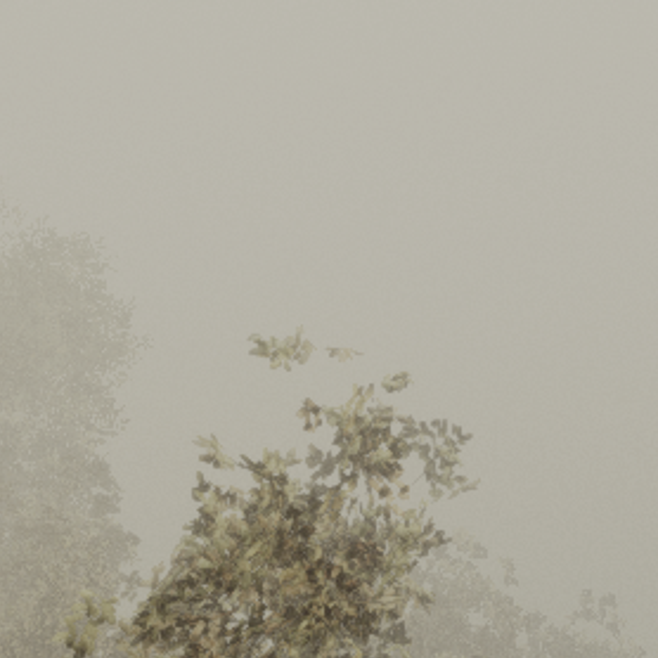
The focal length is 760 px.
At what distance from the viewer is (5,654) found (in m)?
13.9

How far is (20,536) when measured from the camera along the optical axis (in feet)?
57.8

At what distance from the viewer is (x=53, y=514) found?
17359 mm

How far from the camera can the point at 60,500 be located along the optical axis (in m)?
20.0

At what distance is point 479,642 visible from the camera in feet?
71.7

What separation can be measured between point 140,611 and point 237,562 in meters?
0.76

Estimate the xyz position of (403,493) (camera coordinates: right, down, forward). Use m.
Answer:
(0.59, 1.25, 6.06)

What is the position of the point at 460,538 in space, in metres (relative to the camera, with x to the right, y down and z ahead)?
(3.82, 5.91, 22.48)

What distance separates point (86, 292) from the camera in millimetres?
21720

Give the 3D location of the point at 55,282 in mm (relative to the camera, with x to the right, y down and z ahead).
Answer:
(-7371, -1330, 20672)

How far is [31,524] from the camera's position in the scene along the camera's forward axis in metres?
16.8

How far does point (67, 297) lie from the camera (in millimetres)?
21038

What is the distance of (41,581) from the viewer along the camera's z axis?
1594cm
